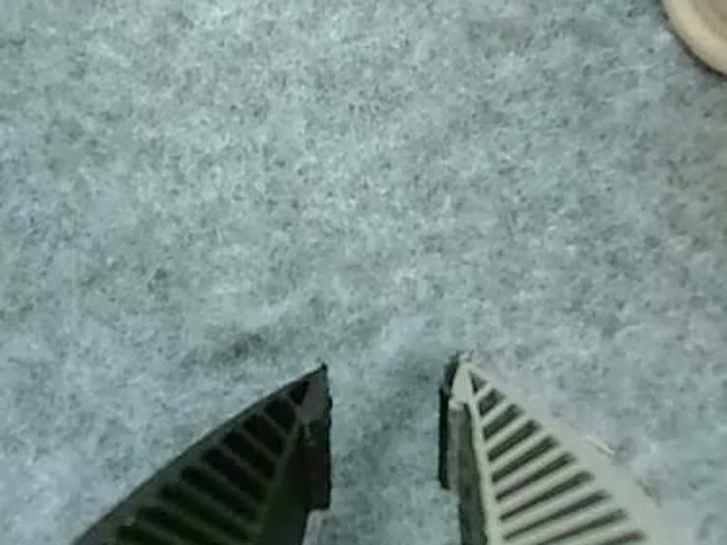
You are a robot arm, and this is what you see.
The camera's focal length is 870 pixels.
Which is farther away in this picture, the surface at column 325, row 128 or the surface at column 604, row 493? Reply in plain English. The surface at column 325, row 128, it's more distant.
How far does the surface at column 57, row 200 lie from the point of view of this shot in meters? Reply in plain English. About 0.140 meters.
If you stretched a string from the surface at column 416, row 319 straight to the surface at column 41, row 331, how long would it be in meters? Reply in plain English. Around 0.060 meters, point to point.
